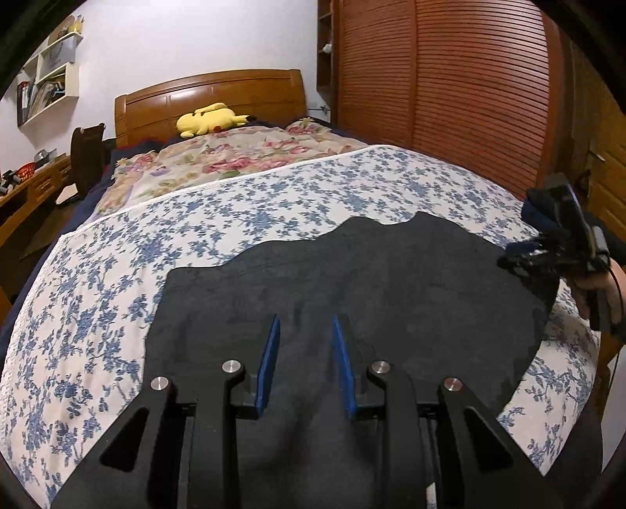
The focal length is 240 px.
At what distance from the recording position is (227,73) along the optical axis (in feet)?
4.120

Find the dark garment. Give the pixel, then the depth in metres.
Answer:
(372, 274), 0.325 metres

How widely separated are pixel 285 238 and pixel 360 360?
1.131 feet

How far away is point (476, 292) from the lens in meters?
0.284

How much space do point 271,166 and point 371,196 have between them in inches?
16.71

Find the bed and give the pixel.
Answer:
[98,274]

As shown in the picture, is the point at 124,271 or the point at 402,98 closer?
the point at 124,271

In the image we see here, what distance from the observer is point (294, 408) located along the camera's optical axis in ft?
0.588

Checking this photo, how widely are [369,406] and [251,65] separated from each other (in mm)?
2023

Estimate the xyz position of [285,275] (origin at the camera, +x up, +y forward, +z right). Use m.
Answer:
(-0.015, 0.322, -0.029)

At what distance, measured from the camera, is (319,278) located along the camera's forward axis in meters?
0.319

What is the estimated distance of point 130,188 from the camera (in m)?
0.712

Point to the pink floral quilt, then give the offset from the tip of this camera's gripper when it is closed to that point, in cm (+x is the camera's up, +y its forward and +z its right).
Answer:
(234, 153), offset (55.2, 88.0, -33.7)

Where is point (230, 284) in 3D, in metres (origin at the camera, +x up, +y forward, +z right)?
(-0.027, 0.303, -0.100)

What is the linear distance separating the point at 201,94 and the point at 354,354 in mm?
1829

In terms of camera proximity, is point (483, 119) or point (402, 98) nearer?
point (483, 119)

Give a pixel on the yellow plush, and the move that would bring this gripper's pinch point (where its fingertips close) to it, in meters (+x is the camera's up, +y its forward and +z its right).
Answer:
[209,119], offset (0.941, 1.097, -0.611)

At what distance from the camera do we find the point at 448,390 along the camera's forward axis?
0.062 metres

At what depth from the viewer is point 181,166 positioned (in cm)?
87.7

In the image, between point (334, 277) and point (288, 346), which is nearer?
point (288, 346)

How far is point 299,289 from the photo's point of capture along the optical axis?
0.993 feet
